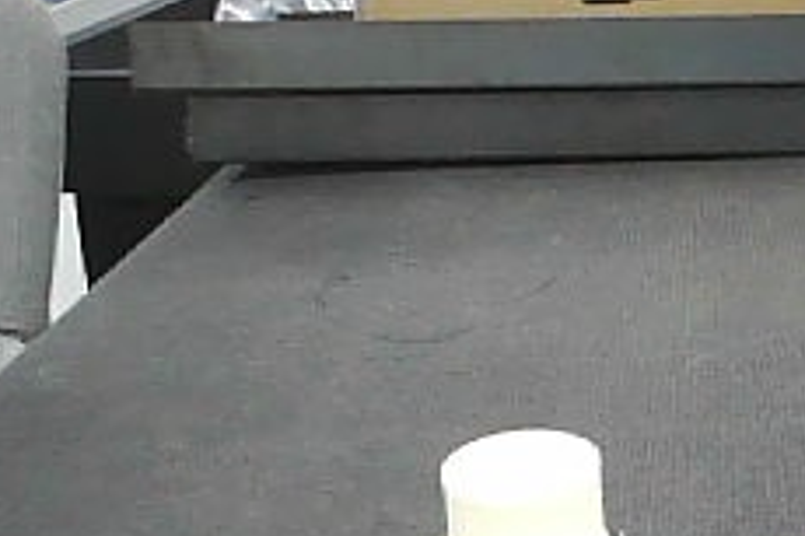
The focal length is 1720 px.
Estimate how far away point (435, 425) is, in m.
0.592
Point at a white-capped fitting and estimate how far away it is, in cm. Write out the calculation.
Pixel: (530, 516)
Opposite edges: (442, 513), (607, 513)
Span in pixels = 607 − 442 = 165 px
Real span ≈ 3.3 cm
Depth = focal length × real span ÷ span in pixels = 1720 × 3.3 ÷ 165 = 34.4 cm
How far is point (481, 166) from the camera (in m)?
0.909
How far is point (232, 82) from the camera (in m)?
0.886
